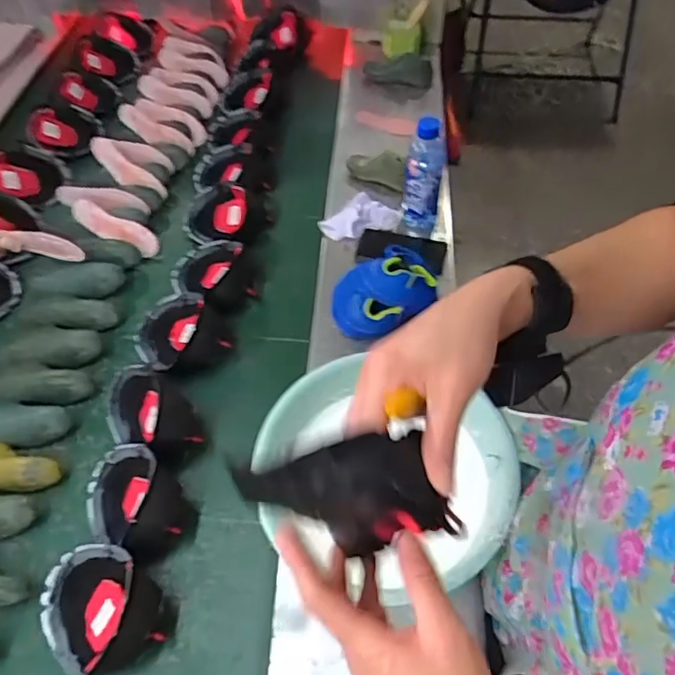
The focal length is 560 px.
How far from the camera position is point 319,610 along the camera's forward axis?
310 mm

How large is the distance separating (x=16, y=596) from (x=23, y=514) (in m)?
0.100

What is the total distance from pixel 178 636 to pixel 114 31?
1.400 meters

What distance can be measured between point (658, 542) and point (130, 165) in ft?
3.757

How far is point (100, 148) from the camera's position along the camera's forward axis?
1.134 m

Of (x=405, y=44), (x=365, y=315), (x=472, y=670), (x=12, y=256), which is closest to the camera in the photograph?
(x=472, y=670)

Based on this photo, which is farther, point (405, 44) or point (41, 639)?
point (405, 44)

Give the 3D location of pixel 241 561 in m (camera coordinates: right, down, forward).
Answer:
(-0.124, 0.292, 0.733)

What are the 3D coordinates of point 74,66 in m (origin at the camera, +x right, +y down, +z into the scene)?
(-0.622, -0.643, 1.347)

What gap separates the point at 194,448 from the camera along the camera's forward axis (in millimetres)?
800

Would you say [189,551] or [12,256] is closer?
[189,551]

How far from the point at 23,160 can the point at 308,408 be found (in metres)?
0.838

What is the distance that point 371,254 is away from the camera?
101.5 centimetres

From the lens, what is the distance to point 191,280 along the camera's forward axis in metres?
1.013

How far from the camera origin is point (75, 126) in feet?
4.152

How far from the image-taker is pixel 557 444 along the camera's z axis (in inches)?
23.63

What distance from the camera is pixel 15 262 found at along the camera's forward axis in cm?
101.3

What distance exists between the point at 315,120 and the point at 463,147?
1.229 m

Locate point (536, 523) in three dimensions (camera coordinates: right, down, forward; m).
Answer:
(0.191, 0.178, 0.525)

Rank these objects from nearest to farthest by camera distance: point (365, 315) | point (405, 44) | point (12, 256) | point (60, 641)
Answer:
point (60, 641) < point (365, 315) < point (12, 256) < point (405, 44)

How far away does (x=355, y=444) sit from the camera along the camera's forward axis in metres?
0.311

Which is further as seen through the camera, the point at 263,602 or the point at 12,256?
the point at 12,256

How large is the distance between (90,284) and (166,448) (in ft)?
1.239
